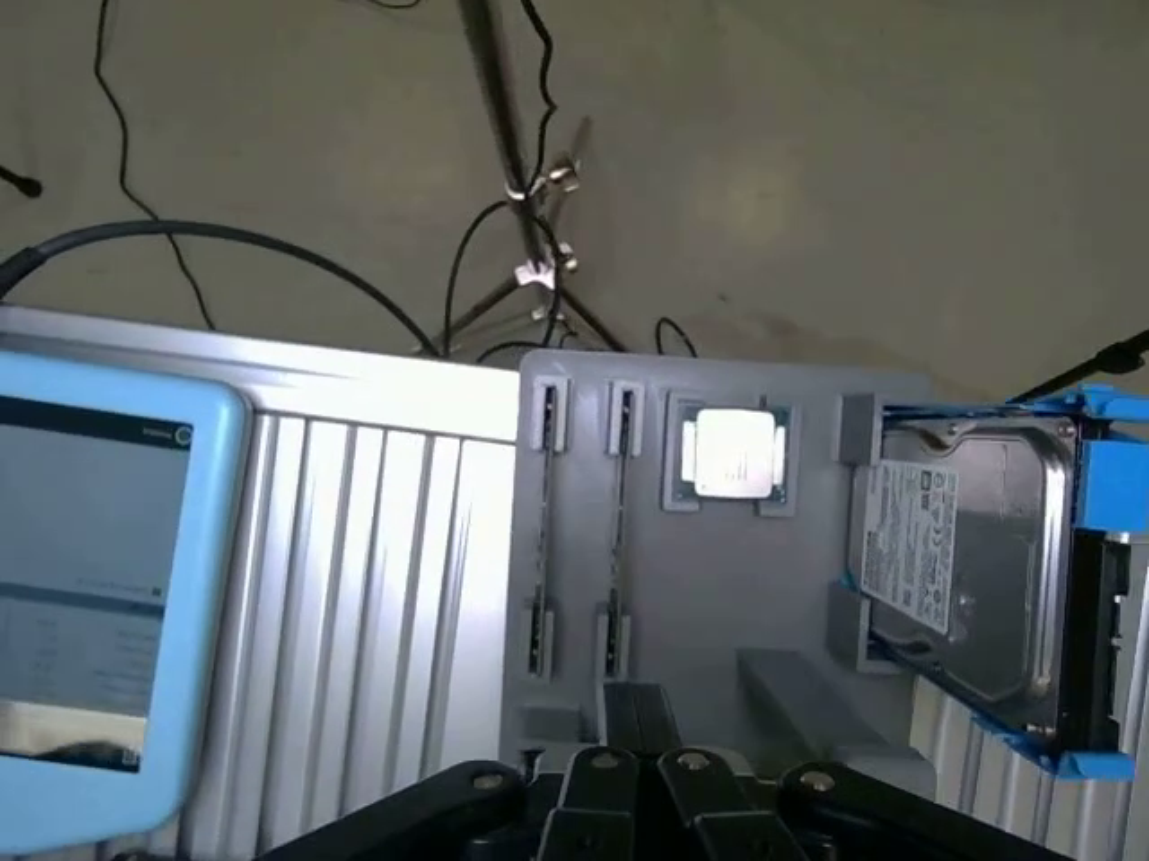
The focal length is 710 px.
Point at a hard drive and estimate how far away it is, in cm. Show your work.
Pixel: (995, 596)
Edge pixels: (980, 710), (998, 415)
Apparent span = √((998 - 980)² + (710 - 415)²) = 296 px
True span ≈ 10.1 cm
Distance = focal length × true span / apparent span = 710 × 10.1 / 296 = 24.2 cm
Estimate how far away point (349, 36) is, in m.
1.21
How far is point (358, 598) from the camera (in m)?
0.36
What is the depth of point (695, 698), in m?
0.36
